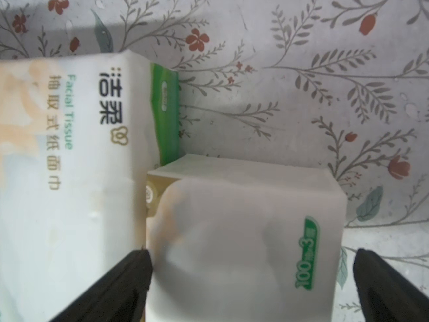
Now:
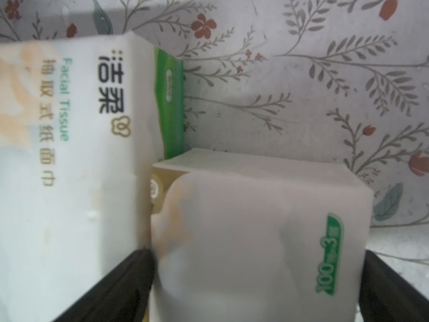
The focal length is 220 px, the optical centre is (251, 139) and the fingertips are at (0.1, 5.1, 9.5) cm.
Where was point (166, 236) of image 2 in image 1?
[161, 237]
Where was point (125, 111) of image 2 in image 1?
[123, 122]
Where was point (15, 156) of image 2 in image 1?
[24, 162]
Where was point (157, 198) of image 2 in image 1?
[152, 203]
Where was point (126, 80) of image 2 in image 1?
[124, 94]
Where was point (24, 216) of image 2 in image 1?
[32, 217]
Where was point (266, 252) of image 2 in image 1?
[250, 252]
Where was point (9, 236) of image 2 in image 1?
[18, 235]
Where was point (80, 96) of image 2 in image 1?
[83, 109]
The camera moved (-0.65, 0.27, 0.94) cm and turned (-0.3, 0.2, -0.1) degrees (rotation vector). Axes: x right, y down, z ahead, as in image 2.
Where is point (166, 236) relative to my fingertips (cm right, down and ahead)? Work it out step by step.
Match in image 1: (161, 237)
Lens distortion: small
With the camera's turn undone = (161, 237) rotated by (0.3, -0.2, 0.1) degrees = (160, 236)
Disparity in x = 160 − 166 = -6 px, too small to triangulate
Depth by eye ≈ 8.9 cm
Right of the camera ≈ -3.4 cm
Down from the camera ≈ 3.7 cm
Offset = (right, down, depth) − fingertips = (-3.4, 3.7, 8.9) − (0.1, 5.1, 9.5) = (-3.5, -1.4, -0.6) cm
Between the fingers? maybe
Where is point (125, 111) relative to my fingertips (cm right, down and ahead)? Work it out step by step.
Match in image 1: (123, 122)
Lens distortion: small, but non-square pixels can throw off triangulation
Depth by eye ≈ 8.8 cm
Right of the camera = (x − centre x) × depth / focal length = (125 − 251) × 8.8 / 220 = -5.0 cm
Down from the camera = (y − centre y) × depth / focal length = (111 − 139) × 8.8 / 220 = -1.1 cm
Offset = (right, down, depth) − fingertips = (-5.0, -1.1, 8.8) − (0.1, 5.1, 9.5) = (-5.1, -6.2, -0.7) cm
Between the fingers? no
